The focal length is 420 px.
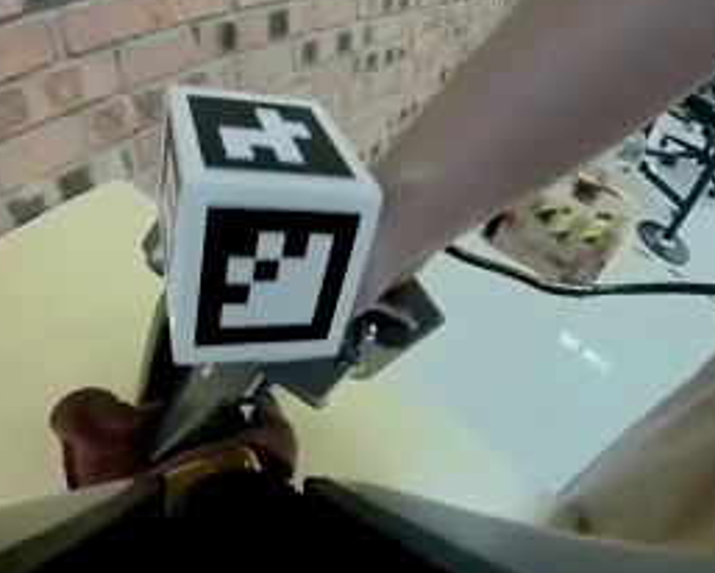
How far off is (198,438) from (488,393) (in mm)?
1162

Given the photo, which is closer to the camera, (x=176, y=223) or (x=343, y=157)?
(x=176, y=223)

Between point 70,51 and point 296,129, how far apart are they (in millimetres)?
386

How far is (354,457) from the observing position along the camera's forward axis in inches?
11.55

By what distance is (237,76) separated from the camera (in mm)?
563

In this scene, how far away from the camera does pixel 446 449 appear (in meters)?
0.31

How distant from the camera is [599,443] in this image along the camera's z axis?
1.18m

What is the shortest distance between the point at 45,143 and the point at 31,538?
47.9cm

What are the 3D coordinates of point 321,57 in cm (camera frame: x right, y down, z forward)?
(-4.7, -40.9, 69.9)

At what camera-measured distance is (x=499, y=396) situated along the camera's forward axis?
4.050 feet

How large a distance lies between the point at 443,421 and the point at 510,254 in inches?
55.72

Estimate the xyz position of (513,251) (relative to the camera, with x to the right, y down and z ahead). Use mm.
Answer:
(587, -127, 1618)

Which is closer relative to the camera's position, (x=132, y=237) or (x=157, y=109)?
(x=132, y=237)

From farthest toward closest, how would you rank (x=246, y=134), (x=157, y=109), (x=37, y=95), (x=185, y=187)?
(x=157, y=109) → (x=37, y=95) → (x=246, y=134) → (x=185, y=187)

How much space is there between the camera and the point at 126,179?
19.36 inches

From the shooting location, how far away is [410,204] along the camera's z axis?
18.1cm

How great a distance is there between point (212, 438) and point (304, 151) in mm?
146

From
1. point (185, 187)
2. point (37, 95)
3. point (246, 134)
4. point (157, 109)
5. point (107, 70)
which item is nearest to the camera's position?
point (185, 187)

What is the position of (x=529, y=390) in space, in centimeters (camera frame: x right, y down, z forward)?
(52.0, 30.4, 126.4)

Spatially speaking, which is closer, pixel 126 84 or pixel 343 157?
pixel 343 157

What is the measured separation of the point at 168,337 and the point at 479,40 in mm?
1430

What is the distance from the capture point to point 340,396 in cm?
32.5

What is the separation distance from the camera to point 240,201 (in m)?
0.11
